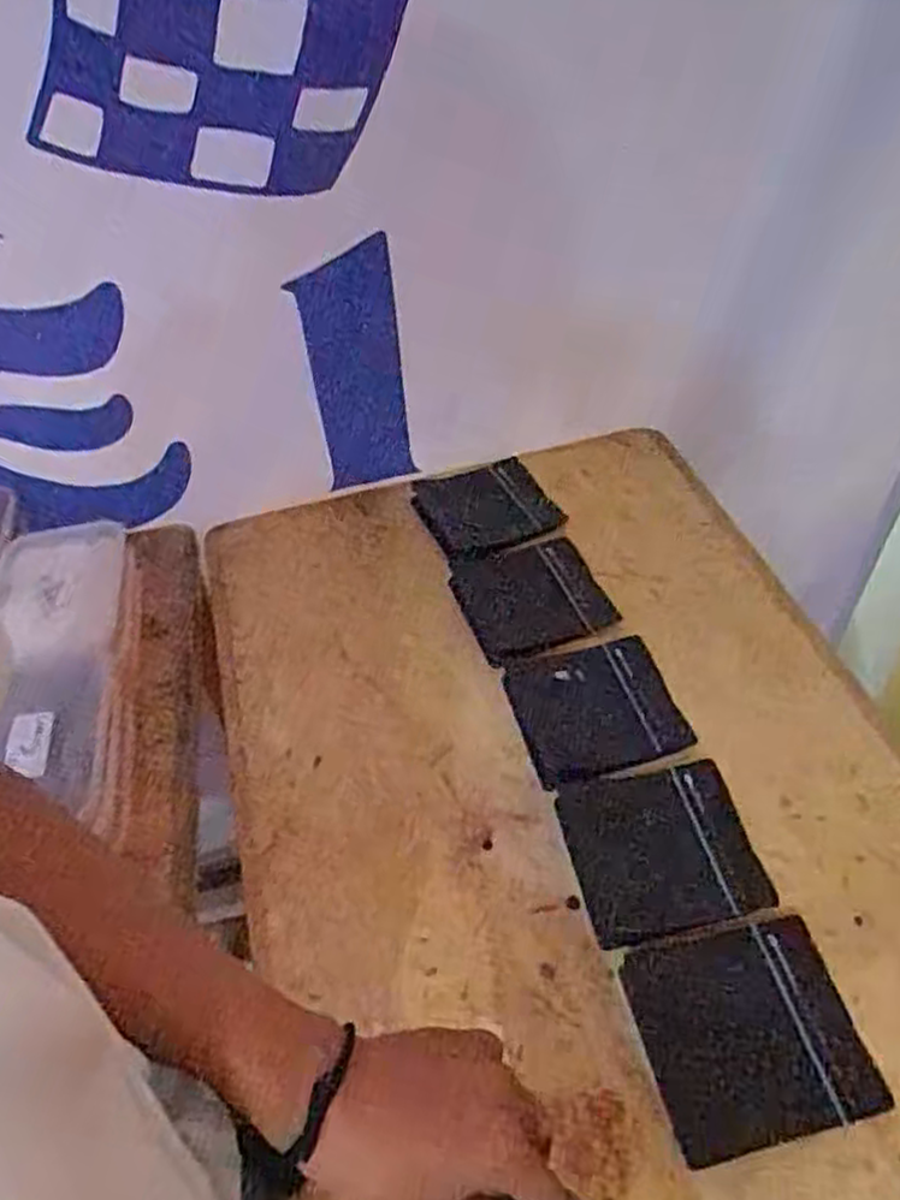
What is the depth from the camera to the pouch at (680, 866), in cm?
70.1
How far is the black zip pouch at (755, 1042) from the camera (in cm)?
60.5
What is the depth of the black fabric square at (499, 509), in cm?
99.3
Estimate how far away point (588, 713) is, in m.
0.796
